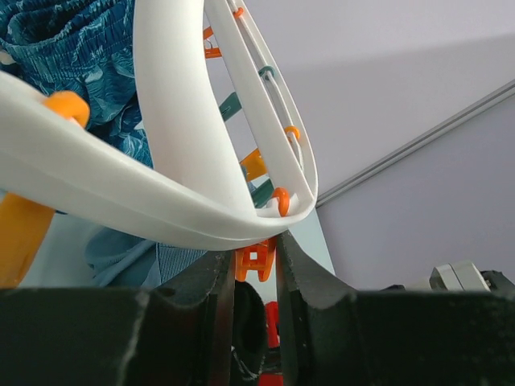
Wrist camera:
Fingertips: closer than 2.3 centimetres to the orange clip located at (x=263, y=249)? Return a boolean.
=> false
